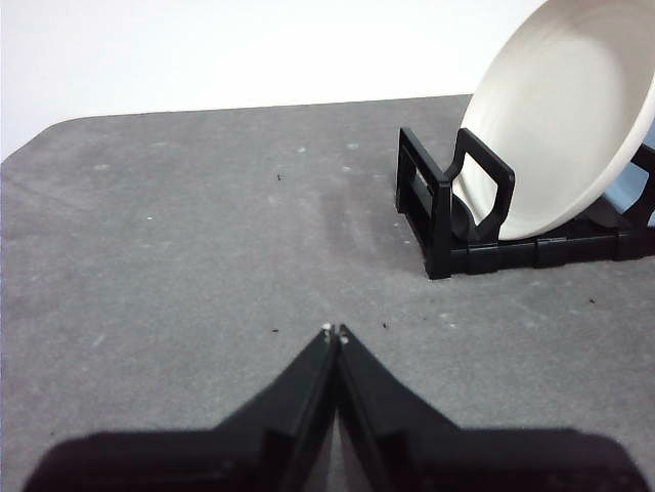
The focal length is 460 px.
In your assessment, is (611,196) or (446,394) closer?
(446,394)

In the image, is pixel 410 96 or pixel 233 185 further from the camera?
pixel 410 96

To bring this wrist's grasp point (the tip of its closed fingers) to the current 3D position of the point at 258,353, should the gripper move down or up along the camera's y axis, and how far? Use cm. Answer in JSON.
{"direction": "down", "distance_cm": 3.9}

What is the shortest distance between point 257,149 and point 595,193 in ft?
1.303

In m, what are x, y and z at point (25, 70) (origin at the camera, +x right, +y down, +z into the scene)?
(-0.443, -0.252, 0.664)

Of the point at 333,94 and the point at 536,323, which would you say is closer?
the point at 536,323

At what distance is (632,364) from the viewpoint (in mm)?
271

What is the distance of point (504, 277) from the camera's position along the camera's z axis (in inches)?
13.75

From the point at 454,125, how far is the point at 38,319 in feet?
1.721

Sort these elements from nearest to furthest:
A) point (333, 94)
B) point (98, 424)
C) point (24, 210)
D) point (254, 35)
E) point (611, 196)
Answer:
point (98, 424), point (611, 196), point (24, 210), point (254, 35), point (333, 94)

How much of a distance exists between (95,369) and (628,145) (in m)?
0.341

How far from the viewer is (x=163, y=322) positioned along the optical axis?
0.316 m

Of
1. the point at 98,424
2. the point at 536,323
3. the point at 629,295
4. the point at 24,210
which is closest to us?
the point at 98,424

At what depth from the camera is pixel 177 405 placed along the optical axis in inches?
10.19

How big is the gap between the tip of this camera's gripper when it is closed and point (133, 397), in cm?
18.4

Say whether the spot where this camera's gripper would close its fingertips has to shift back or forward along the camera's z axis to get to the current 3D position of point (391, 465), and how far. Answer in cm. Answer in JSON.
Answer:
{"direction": "back", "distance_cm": 6.9}

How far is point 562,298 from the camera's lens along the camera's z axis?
0.325 metres

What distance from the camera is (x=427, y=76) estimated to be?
741 mm

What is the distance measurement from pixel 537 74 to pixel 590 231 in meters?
0.138

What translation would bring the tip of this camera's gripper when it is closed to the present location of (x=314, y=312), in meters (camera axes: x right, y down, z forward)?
(-0.014, 0.018, 0.188)

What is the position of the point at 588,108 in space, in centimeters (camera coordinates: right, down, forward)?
(18.1, -9.9, 33.4)

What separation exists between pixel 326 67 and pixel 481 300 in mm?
512

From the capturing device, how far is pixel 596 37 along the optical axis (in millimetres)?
342

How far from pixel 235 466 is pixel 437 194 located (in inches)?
11.01

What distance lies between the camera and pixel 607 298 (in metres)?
0.323

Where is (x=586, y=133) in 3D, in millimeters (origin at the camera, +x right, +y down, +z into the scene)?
(177, -79, 329)

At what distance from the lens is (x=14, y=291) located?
34.9 centimetres
